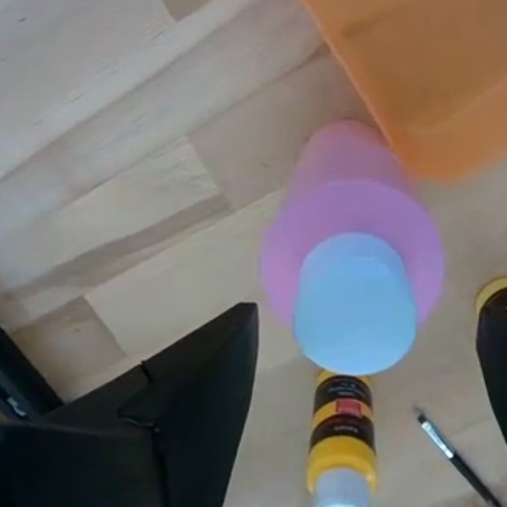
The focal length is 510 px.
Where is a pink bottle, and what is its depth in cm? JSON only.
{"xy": [352, 238], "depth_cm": 11.6}
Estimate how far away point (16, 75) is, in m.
0.25
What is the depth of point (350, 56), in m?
0.24
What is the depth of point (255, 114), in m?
0.25
